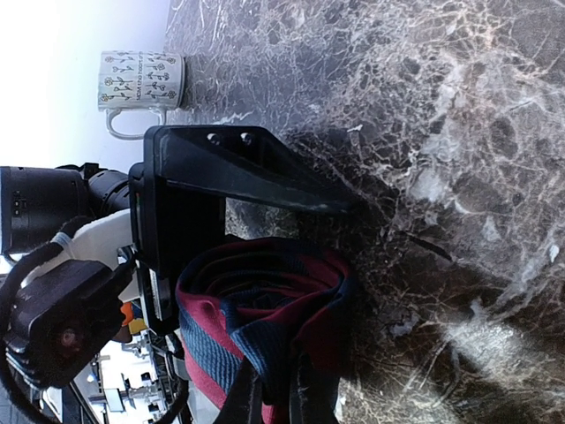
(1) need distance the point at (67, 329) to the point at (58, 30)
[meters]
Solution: I'd say 0.749 m.
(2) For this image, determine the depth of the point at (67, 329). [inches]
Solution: Maybe 3.4 in.
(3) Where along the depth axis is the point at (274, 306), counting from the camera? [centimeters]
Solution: Depth: 11.1 cm.
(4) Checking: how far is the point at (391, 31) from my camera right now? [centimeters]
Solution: Depth: 8.8 cm.
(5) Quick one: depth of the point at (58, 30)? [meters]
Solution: I'd say 0.490 m.
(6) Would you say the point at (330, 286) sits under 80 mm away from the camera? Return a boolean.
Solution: false
